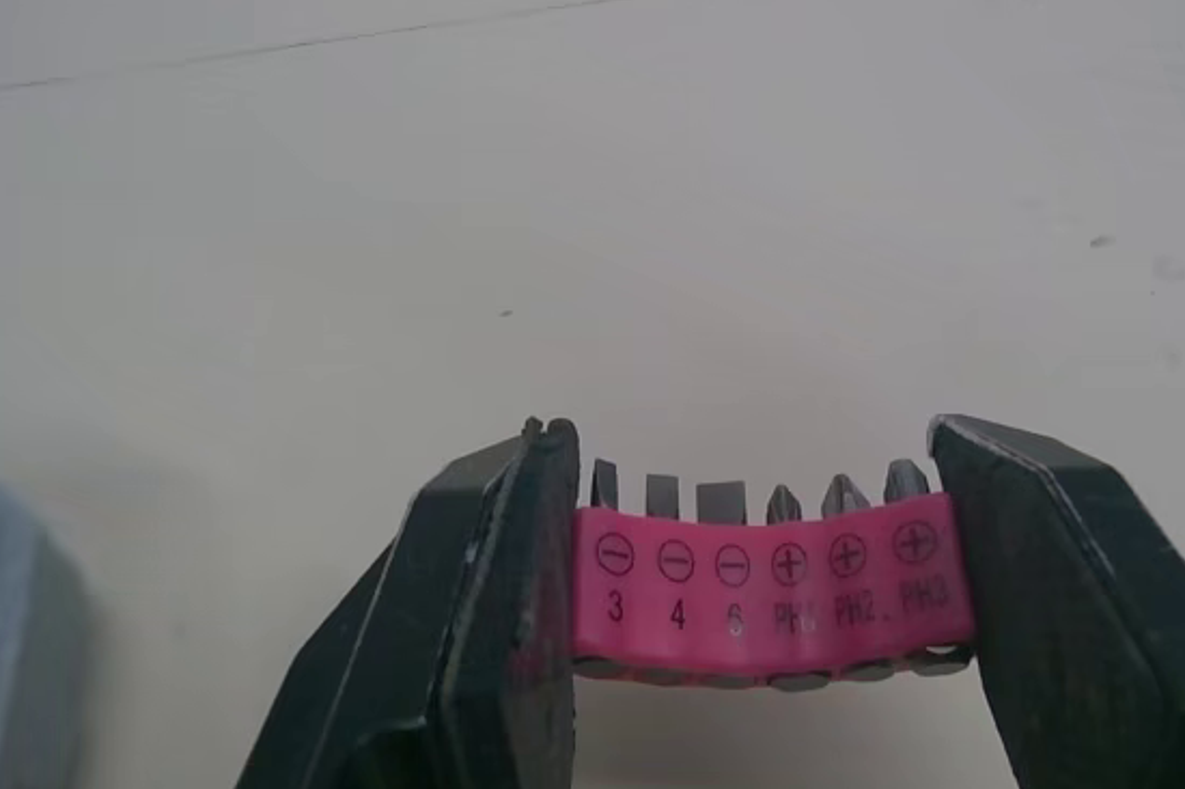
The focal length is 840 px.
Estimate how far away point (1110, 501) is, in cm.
6.9
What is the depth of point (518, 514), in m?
0.072
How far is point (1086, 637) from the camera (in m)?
0.063
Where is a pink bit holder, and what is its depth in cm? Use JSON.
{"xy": [768, 596], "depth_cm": 8.9}
